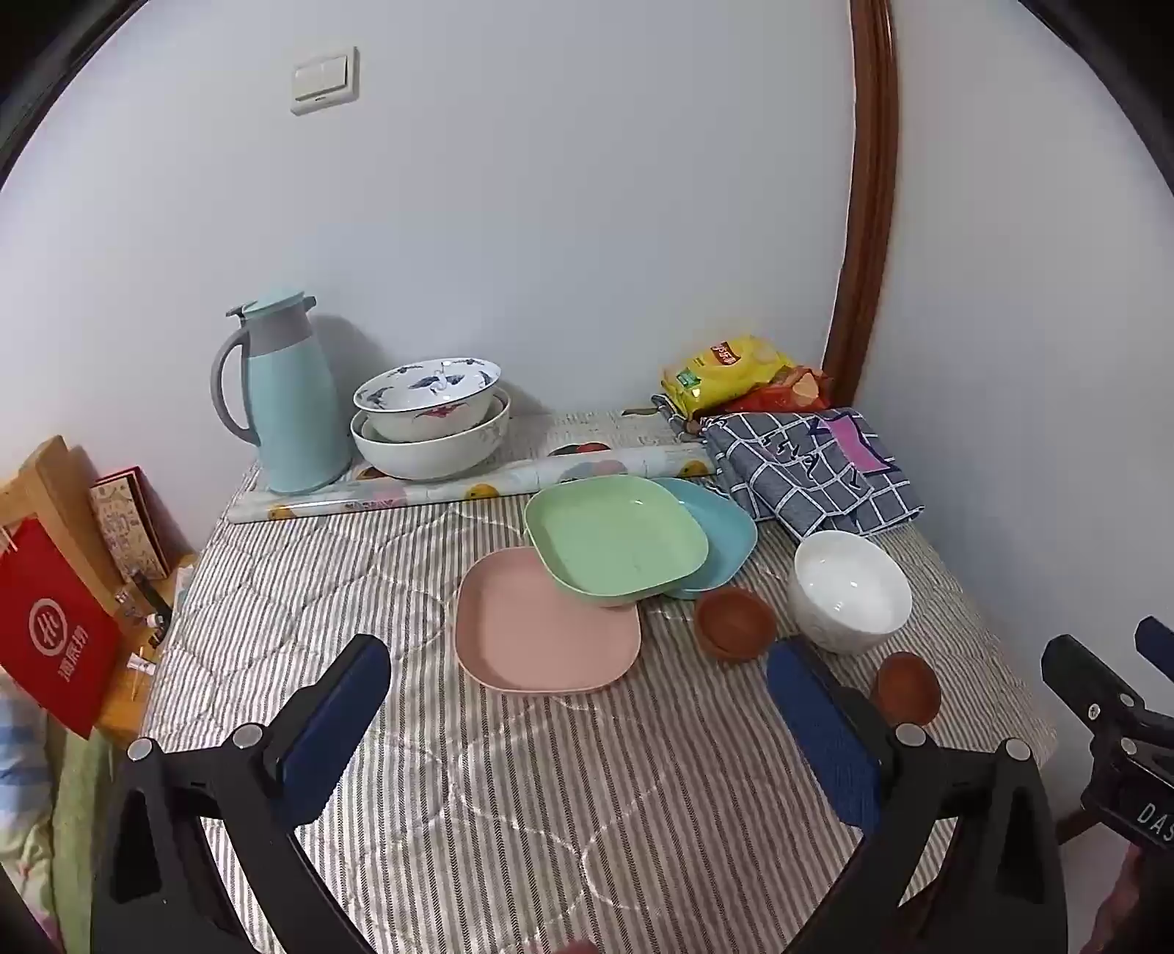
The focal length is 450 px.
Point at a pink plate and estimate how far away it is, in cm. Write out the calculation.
Location: (523, 634)
Edges: (456, 618), (639, 623)
Size in the image = sqrt((639 - 456)^2 + (623 - 618)^2) = 183 px
Real size: about 14.4 cm
Depth = focal length * real size / size in the image = 450 * 14.4 / 183 = 35.4 cm
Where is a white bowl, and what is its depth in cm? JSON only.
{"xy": [850, 594], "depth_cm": 36.5}
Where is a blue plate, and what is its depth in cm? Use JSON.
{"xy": [727, 525], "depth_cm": 44.6}
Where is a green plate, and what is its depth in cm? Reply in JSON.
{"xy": [617, 538], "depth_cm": 40.0}
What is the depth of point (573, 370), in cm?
63.3
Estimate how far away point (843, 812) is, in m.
0.061
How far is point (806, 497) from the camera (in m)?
0.416
